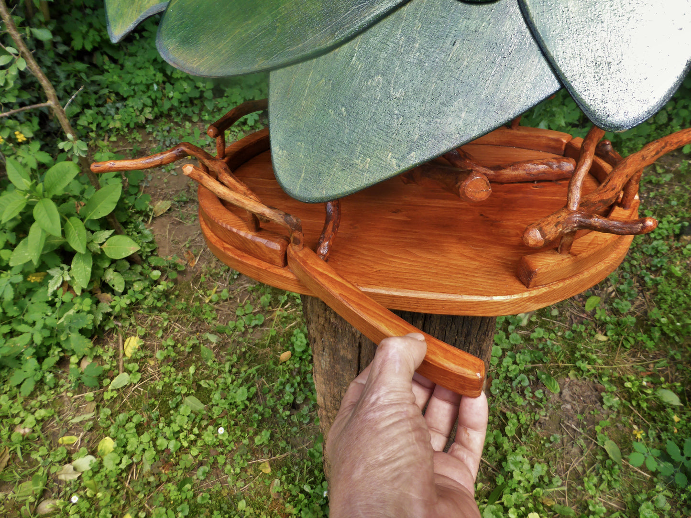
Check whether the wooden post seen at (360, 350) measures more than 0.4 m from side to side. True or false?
false
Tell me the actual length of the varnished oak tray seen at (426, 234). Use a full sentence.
The longest visible dimension of the varnished oak tray seen at (426, 234) is 0.327 m.
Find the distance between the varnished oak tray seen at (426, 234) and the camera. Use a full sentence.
The photo places the varnished oak tray seen at (426, 234) at a depth of 0.421 m.
